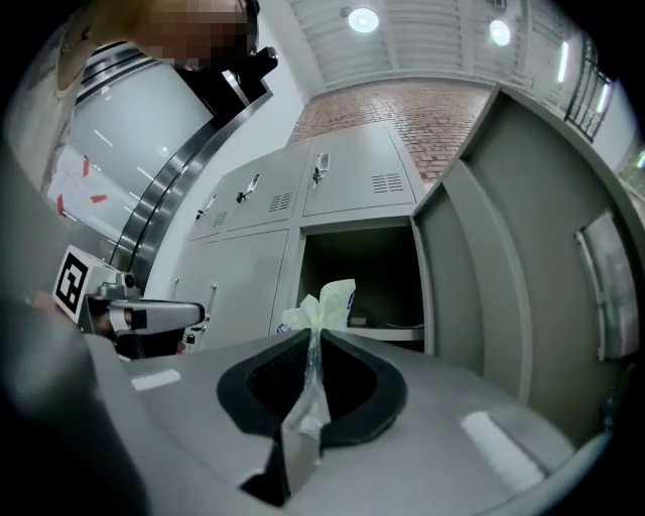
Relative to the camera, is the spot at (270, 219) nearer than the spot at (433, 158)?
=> Yes
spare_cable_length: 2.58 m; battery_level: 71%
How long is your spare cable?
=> 2.58 m
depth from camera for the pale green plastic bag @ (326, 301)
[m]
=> 0.118
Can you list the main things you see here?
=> I can see grey metal lockers, an open locker door, a pale crinkled item at the gripper, a brick wall, ceiling lights and part of a person.
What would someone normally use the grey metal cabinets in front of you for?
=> Storing belongings securely.
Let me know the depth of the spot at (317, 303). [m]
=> 0.116
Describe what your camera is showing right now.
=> A wide, fisheye view shows a gripper with a pale, crinkled item in front of a bank of grey lockers, one of which is open, in an indoor space.
